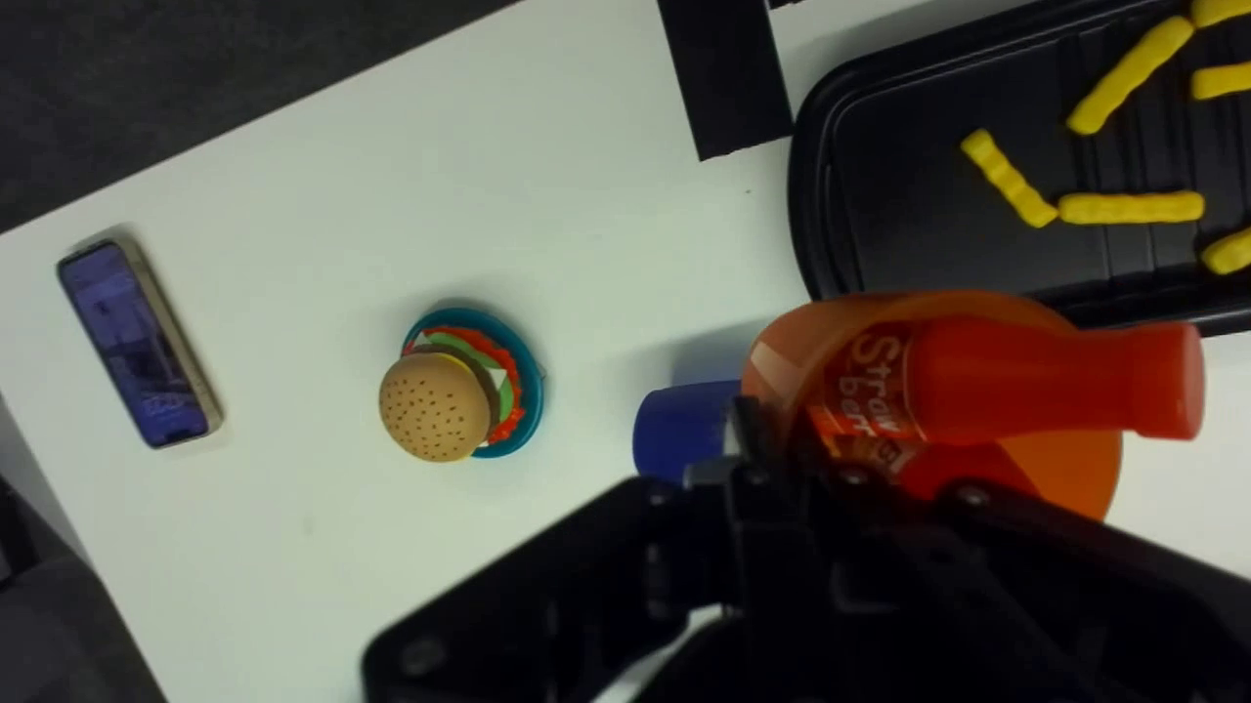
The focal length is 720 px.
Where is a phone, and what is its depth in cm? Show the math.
Pixel: (137, 342)
Edges: (89, 244), (189, 440)
Span in the image = sqrt((189 - 89)**2 + (440 - 244)**2) = 220 px
Actual span ~ 14.9 cm
Depth = focal length * actual span / span in the image = 720 * 14.9 / 220 = 48.8 cm
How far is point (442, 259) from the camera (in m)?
0.427
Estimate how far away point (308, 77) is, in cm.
128.0
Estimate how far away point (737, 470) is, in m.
0.131
